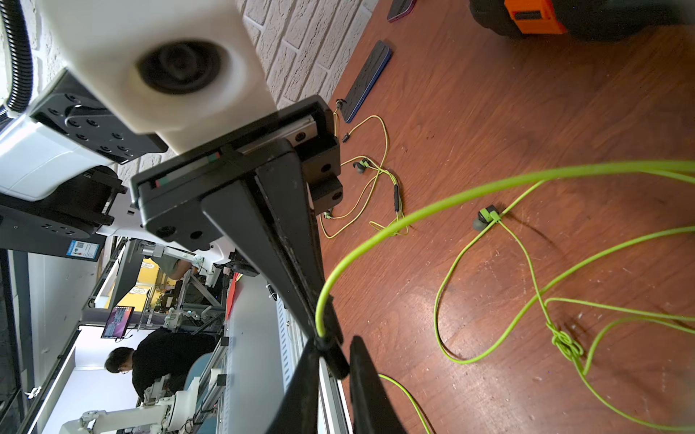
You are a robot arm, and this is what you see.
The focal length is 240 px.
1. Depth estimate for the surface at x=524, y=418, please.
170 millimeters
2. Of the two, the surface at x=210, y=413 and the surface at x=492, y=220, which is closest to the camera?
the surface at x=492, y=220
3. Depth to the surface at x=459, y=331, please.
221 millimeters
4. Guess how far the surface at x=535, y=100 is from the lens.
215 millimeters
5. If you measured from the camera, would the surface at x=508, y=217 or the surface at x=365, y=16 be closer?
the surface at x=508, y=217
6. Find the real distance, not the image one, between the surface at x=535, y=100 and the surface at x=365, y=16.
545 millimeters
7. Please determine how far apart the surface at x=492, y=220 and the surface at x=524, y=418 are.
137 millimeters
